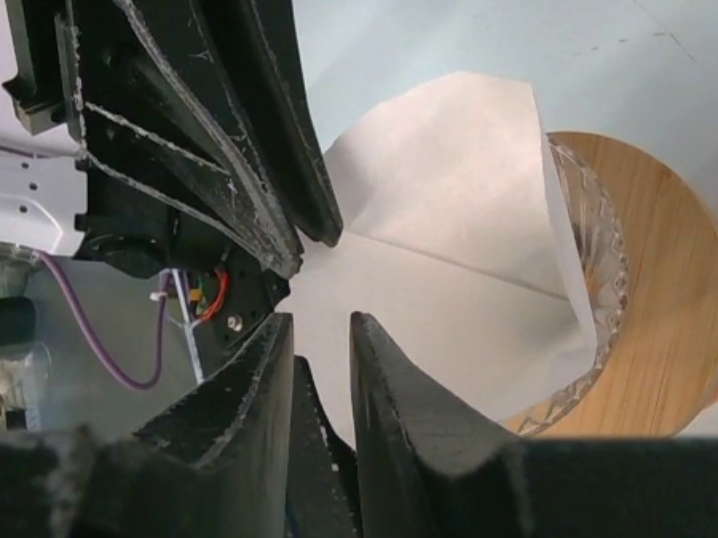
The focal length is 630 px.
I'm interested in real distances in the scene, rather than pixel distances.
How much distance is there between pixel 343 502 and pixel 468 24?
347mm

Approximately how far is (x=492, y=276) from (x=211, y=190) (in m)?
0.100

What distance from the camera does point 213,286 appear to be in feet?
1.866

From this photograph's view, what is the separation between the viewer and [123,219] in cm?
46.8

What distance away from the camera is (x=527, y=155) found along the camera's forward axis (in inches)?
7.39

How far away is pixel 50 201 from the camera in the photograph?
1.442 ft

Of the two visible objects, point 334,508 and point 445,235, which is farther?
point 334,508

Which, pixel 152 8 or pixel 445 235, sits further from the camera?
pixel 445 235

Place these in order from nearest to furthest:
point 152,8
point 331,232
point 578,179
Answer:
point 152,8 → point 578,179 → point 331,232

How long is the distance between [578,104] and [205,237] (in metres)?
0.317

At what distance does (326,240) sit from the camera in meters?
0.202

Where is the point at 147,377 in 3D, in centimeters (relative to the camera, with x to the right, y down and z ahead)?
(-21.9, 11.2, 63.8)

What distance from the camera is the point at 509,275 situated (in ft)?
0.727

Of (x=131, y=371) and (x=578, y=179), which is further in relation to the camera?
(x=131, y=371)

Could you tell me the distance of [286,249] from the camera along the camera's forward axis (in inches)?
7.41

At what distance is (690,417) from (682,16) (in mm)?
248

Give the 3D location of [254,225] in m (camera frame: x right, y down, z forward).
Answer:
(-0.032, -0.013, 0.189)

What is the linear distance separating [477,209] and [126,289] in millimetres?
572

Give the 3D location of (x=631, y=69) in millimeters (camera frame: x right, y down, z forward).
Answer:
(153, -113, 356)

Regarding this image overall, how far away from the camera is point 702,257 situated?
0.192 m

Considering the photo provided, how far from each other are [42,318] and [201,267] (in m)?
0.422

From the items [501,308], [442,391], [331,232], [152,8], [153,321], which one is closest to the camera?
[442,391]

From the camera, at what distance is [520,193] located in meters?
0.202
